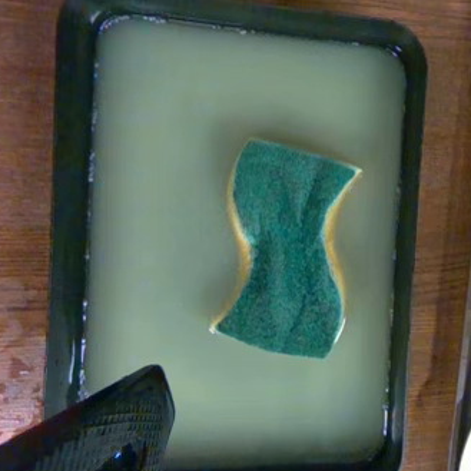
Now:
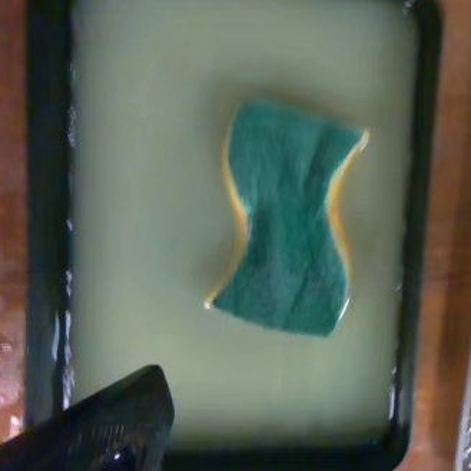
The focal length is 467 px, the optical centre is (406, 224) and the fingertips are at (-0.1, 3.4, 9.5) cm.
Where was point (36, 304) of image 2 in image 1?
[56, 327]
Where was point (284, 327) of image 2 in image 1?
[283, 349]
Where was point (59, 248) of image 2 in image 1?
[77, 277]
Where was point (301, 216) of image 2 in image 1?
[299, 246]
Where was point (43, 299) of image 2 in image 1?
[62, 325]
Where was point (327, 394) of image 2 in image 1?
[324, 413]
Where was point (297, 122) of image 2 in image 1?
[295, 159]
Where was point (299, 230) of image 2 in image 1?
[297, 259]
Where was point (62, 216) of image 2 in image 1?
[81, 247]
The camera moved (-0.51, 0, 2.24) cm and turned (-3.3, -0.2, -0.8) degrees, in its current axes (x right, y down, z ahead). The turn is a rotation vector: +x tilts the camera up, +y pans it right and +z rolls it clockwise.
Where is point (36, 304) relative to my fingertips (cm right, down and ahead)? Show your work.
In image 1: (56, 327)
Lens distortion: small
Without the rotation = (56, 327) rotated by (3.3, 0.2, 0.8) degrees = (61, 294)
Shift in x = 61 - 36 = 25 px
Pixels from centre = 61 - 406 = -345 px
Depth = (focal length * move right - pixels from centre * move ahead) / shift = (467 * (-0.51) - (-345) * 2.24) / 25 = (-238.17 - (-772.8)) / 25 = 534.63 / 25 = 21.4 cm
Right of the camera ≈ -17.2 cm
Down from the camera ≈ 3.7 cm
From the fingertips = (right, down, depth) - fingertips = (-17.2, 3.7, 21.4) - (-0.1, 3.4, 9.5) = (-17.1, 0.3, 11.9) cm
Would the fingertips close on that exact spot? no
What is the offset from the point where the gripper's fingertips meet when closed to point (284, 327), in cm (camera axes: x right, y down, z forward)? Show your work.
In image 1: (283, 349)
Lens distortion: small
Without the rotation = (283, 349) rotated by (3.3, 0.2, 0.8) degrees = (285, 319)
Shift in y = 319 - 327 = -8 px, too small to triangulate
Depth ≈ 24.9 cm
Right of the camera = (x - centre x) * depth / focal length = (284 - 406) * 24.9 / 467 = -6.5 cm
Down from the camera = (y - centre y) * depth / focal length = (327 - 224) * 24.9 / 467 = 5.5 cm
From the fingertips = (right, down, depth) - fingertips = (-6.5, 5.5, 24.9) - (-0.1, 3.4, 9.5) = (-6.4, 2.1, 15.4) cm
Would the fingertips close on that exact spot? no
